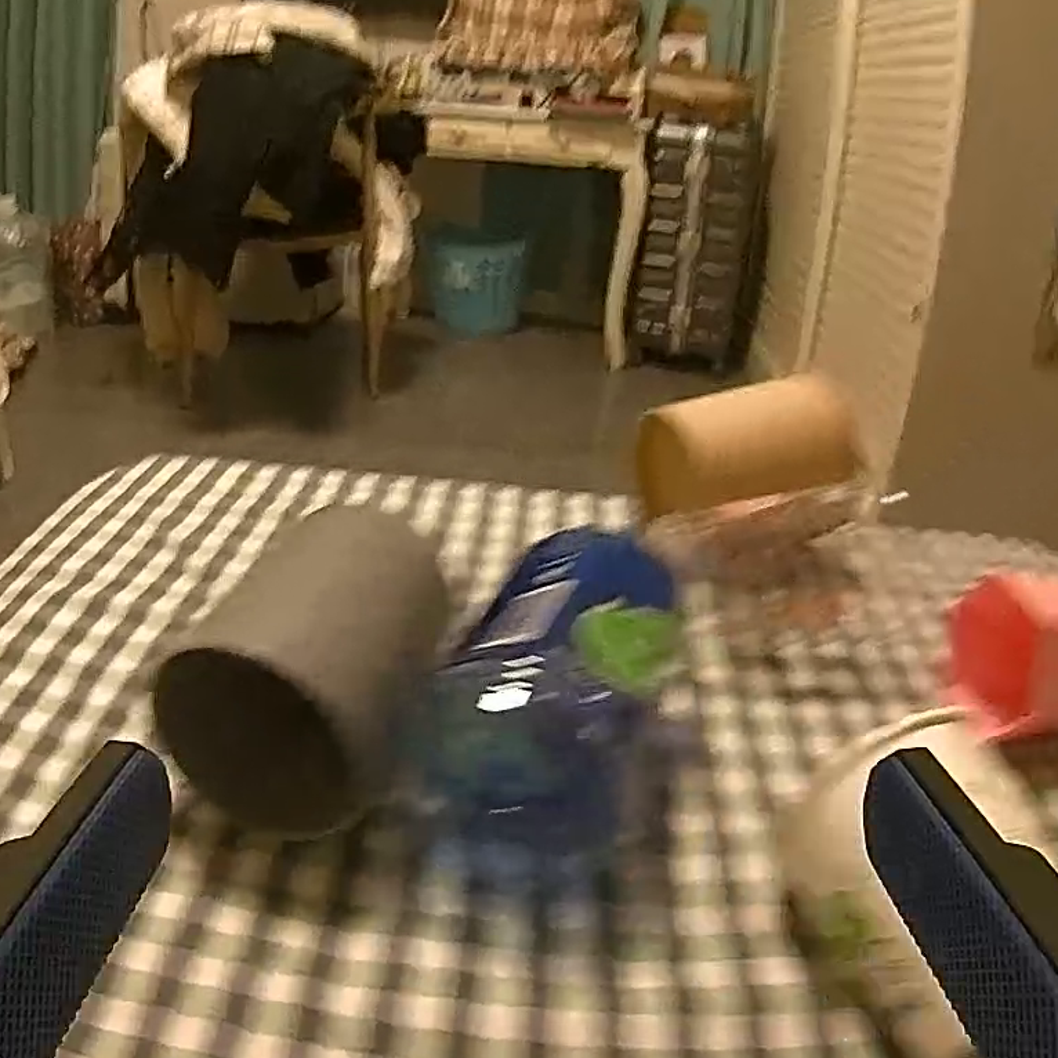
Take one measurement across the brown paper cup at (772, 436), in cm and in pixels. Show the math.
Actual span ≈ 11.0 cm
Edges: (636, 463), (854, 421)
Apparent span = √((854 − 636)² + (463 − 421)²) = 222 px
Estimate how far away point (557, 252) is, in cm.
256.2
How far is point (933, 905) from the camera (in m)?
0.085
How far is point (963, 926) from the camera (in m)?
0.077
